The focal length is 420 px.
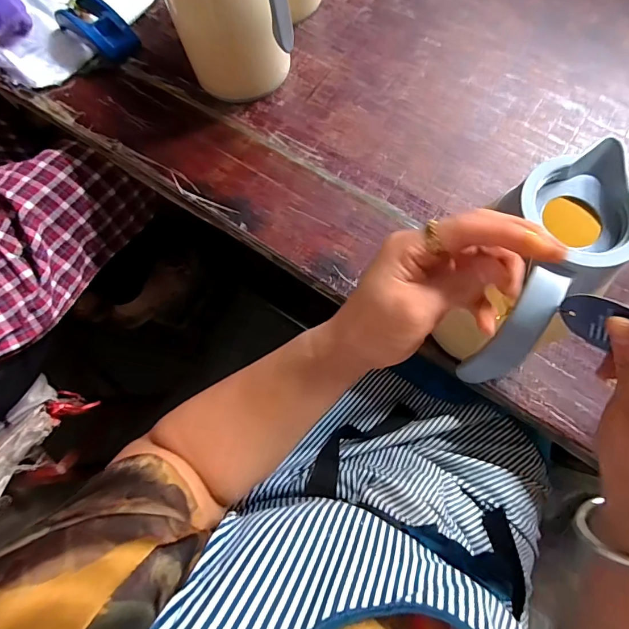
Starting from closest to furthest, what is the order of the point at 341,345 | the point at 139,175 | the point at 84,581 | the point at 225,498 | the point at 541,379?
1. the point at 84,581
2. the point at 341,345
3. the point at 225,498
4. the point at 541,379
5. the point at 139,175

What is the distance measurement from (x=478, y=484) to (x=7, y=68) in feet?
2.934

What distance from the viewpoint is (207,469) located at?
333 millimetres

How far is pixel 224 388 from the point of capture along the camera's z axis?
13.69 inches

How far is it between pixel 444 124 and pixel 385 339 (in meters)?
0.438

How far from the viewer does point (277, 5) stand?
44.8 cm

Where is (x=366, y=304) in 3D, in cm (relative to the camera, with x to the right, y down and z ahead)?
(3.3, -0.7, 26.0)

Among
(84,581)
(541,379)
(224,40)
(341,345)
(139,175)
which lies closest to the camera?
(84,581)

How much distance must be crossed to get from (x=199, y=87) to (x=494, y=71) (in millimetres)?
439

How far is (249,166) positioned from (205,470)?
1.304 ft

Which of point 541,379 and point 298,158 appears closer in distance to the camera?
point 541,379

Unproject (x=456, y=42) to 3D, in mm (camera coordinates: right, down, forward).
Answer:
(218, -416, 589)

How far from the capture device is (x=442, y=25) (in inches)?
23.64

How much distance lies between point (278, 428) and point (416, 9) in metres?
0.669

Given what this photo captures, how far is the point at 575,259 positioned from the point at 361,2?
60.9 centimetres

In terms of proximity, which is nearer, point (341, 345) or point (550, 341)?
point (341, 345)

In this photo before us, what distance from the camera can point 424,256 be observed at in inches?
9.54

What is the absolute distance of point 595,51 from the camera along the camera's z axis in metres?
0.555

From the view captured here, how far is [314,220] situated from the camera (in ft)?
1.766

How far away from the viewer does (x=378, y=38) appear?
1.998ft

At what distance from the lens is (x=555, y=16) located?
22.63 inches

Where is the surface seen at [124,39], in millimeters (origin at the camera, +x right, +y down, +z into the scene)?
(-286, -419, 626)
